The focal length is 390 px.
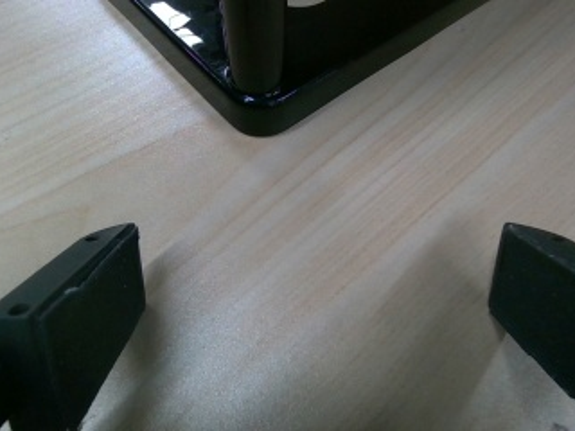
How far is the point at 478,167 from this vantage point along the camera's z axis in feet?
0.394

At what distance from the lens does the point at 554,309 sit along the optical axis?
7.2 centimetres

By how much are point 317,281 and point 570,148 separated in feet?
0.305

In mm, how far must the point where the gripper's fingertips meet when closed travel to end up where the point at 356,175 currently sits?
24

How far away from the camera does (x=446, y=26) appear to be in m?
0.148

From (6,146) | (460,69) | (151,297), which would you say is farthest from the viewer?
(460,69)

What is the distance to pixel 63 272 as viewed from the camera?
0.064 metres

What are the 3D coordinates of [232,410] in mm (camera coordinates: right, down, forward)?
(-12, 44, 88)

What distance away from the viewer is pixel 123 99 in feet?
0.423

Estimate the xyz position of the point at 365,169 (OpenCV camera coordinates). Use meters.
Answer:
(0.024, -0.014, 0.118)

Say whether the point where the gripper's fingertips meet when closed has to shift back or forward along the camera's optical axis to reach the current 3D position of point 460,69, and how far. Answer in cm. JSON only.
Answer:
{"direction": "forward", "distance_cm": 2.6}

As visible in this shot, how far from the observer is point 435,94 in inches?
5.25

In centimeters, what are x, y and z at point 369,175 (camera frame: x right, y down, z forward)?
(2.4, -1.2, 11.8)

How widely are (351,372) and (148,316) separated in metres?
0.052

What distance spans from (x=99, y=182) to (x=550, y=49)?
0.164 metres

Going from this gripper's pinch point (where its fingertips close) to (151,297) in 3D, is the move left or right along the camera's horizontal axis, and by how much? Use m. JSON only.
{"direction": "left", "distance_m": 0.042}

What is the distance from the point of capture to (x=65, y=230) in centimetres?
10.7

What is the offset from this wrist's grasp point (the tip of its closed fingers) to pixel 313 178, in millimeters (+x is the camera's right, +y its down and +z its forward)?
(1, -18, 3)

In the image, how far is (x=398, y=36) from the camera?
131 millimetres

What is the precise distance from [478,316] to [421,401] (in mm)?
26

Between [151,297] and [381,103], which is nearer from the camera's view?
[151,297]

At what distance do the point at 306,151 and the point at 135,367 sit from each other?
7.6 centimetres

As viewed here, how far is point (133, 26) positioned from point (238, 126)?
0.065 metres

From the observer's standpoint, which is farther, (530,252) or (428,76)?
(428,76)

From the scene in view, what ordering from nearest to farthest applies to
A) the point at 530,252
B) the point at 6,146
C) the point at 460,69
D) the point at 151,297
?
the point at 530,252 < the point at 151,297 < the point at 6,146 < the point at 460,69

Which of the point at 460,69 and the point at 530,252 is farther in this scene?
the point at 460,69

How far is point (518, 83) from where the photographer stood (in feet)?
0.449
